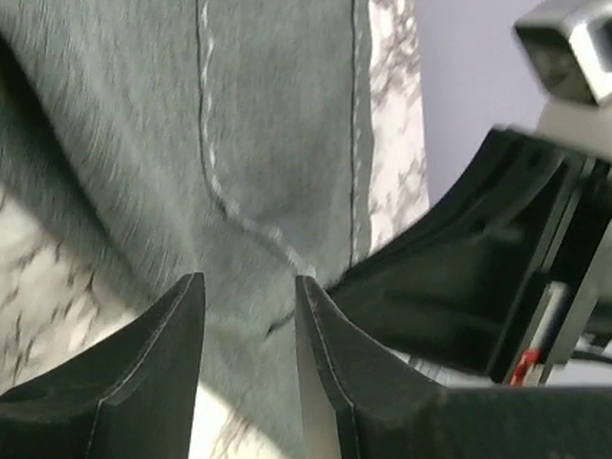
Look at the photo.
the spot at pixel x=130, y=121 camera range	0.182m
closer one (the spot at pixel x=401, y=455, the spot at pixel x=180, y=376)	the spot at pixel x=401, y=455
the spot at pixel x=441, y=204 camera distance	0.248m
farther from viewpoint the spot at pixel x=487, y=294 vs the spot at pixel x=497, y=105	the spot at pixel x=497, y=105
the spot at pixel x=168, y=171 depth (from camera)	0.205m
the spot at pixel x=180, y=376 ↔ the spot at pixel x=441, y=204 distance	0.166m
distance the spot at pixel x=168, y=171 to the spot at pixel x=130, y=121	0.028m
